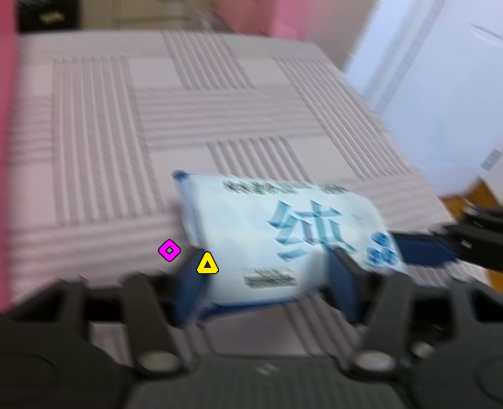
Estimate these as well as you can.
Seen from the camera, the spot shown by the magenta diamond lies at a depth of 23 cm.
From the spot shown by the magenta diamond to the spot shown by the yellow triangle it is 10 cm.
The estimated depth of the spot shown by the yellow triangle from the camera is 14 cm.
